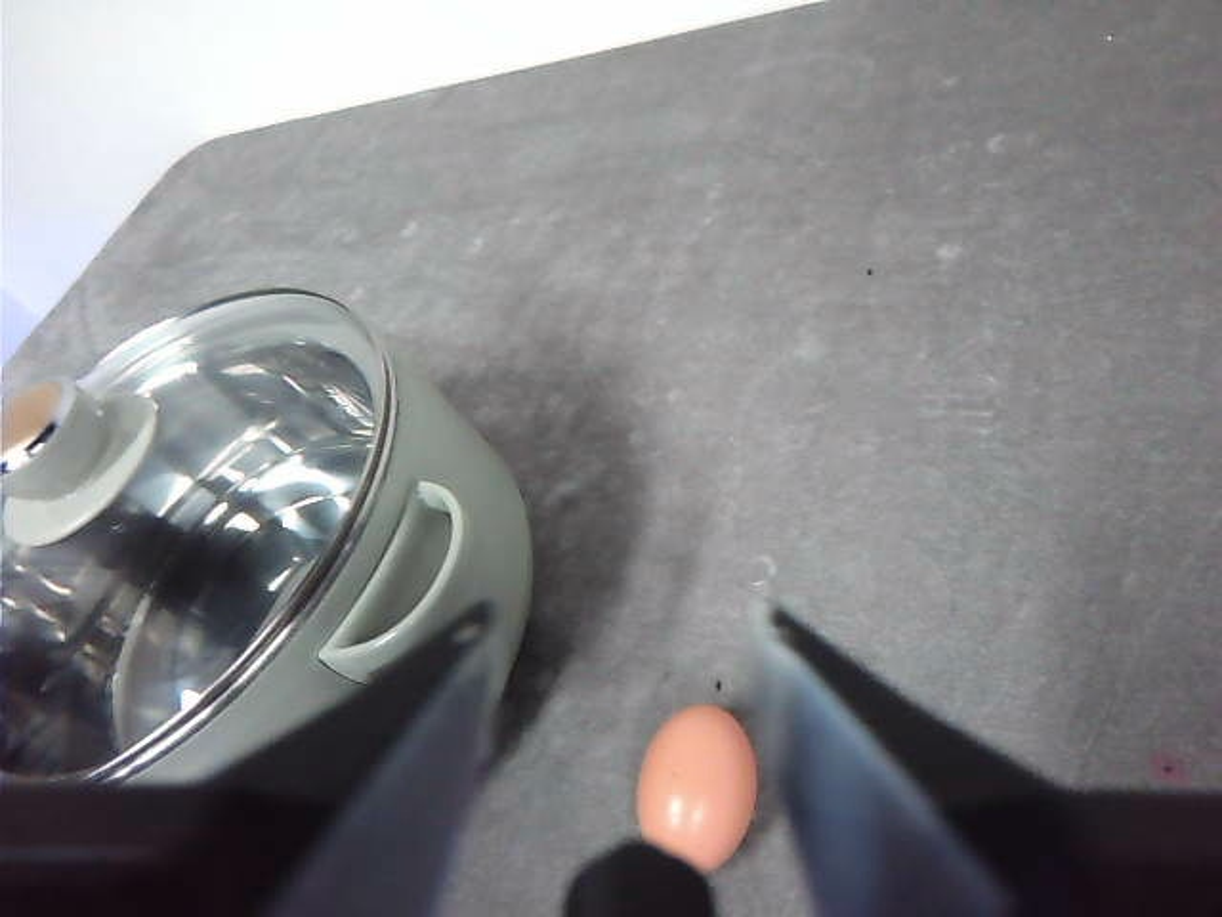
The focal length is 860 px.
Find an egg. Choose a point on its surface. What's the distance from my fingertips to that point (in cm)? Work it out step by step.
Where the fingertips would meet: at (625, 622), depth ≈ 13.4 cm
Egg: at (697, 784), depth ≈ 30.5 cm
Forward = object depth - fingertip depth = 30.5 - 13.4 = 17.1 cm
Right of the fingertips ≈ 2.5 cm
Down from the fingertips ≈ 9.0 cm
Straight-line distance = sqrt(forward^2 + right^2 + down^2) = sqrt(17.1^2 + 2.5^2 + 9.0^2) = 19.5 cm
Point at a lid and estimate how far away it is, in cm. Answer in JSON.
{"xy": [188, 482], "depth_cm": 43.5}
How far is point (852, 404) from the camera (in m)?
0.415
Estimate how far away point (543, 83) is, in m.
0.730
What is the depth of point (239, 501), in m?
0.445
